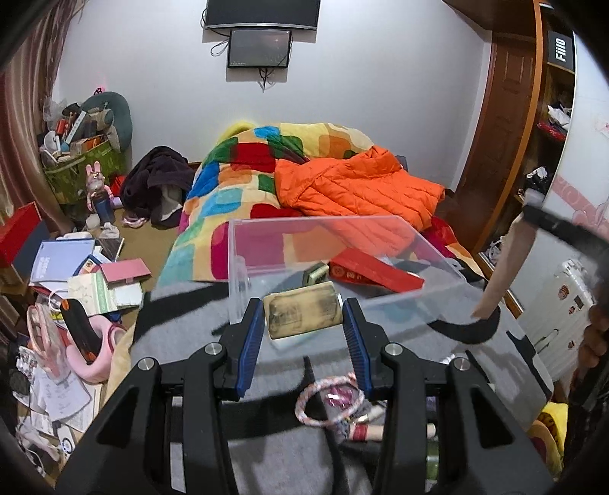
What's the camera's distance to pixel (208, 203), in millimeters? Around 638 mm
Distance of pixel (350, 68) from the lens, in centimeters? Around 131.9 cm
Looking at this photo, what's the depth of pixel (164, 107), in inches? Around 47.7 in
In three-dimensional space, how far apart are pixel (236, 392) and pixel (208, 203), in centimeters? Around 65.4 cm
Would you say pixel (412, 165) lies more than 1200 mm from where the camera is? Yes
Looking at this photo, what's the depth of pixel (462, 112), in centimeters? Around 163.0 cm
